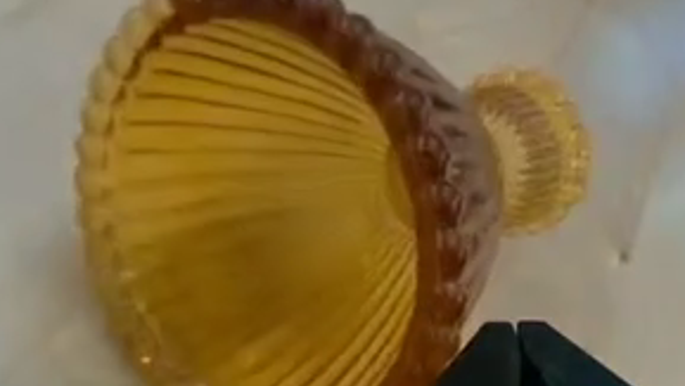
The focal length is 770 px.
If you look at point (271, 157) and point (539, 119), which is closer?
point (271, 157)

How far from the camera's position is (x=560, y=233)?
20.1 centimetres

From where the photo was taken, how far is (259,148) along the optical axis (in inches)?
5.01

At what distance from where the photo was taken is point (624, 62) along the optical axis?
277mm

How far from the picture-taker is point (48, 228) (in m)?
0.132

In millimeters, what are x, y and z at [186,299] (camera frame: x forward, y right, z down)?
(125, -24, 17)

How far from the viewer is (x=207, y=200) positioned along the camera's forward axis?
128 millimetres

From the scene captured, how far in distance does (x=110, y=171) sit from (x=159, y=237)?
13mm

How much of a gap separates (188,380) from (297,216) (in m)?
0.031

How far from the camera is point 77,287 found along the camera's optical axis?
0.129 m

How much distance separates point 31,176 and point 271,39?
51mm

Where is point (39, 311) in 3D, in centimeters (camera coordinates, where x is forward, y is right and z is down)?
(12.4, -4.6, 1.8)

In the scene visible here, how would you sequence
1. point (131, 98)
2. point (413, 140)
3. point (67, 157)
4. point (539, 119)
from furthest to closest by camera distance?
point (539, 119), point (67, 157), point (131, 98), point (413, 140)

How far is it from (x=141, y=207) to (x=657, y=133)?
0.198 m

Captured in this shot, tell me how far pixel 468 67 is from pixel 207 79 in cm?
11.6

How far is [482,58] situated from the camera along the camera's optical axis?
9.01 inches

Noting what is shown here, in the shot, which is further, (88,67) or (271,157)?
(88,67)

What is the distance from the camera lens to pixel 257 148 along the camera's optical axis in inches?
5.01

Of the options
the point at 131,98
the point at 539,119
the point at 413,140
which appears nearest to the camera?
the point at 413,140

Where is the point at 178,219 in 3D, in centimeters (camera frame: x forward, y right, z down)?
(12.7, -2.6, 0.4)

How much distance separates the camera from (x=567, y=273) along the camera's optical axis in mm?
193

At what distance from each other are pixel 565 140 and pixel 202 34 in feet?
0.283
